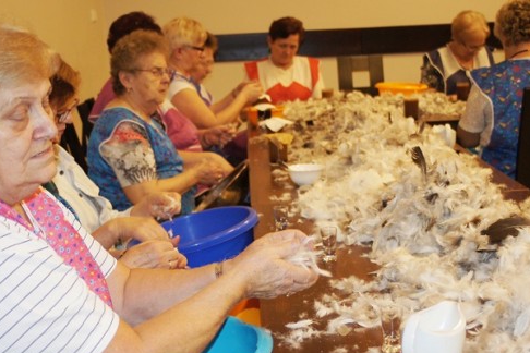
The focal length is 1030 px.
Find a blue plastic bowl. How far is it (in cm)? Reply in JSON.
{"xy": [214, 233], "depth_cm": 329.5}
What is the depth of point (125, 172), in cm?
355.8
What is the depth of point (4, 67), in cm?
210.8
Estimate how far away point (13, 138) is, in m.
2.144
